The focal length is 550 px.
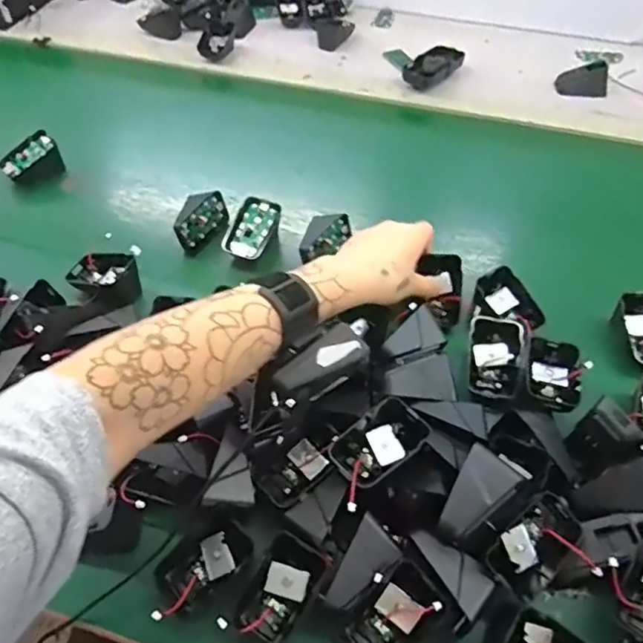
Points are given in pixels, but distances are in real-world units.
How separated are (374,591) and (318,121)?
0.674 m

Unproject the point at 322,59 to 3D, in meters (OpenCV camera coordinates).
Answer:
(0.002, -0.412, 0.867)

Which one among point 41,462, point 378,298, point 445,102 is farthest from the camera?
point 445,102

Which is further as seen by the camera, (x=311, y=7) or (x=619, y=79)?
(x=311, y=7)

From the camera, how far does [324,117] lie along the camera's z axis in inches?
32.85

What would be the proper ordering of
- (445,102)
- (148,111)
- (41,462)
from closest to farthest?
(41,462) < (445,102) < (148,111)

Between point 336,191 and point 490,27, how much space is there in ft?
1.320

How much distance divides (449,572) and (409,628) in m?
0.046

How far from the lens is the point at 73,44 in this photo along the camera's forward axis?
893 millimetres

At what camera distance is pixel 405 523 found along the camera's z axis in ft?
1.337

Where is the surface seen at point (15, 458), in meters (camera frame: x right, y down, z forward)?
(-0.132, 0.059, 0.239)

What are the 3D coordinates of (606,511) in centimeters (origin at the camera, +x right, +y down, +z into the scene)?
(19.9, 13.3, 38.7)

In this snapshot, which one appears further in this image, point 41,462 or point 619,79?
point 619,79

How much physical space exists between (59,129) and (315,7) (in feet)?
1.605

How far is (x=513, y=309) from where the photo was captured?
530mm

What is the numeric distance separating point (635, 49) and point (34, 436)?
1.033 meters

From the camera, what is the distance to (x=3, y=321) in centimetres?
48.9

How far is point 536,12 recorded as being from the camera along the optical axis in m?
0.939

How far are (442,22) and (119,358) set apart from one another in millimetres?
893

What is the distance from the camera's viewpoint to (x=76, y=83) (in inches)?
36.23

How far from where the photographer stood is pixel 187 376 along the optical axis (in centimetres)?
32.7

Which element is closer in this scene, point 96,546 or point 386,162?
point 96,546

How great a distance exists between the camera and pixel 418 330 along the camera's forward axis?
0.483 metres
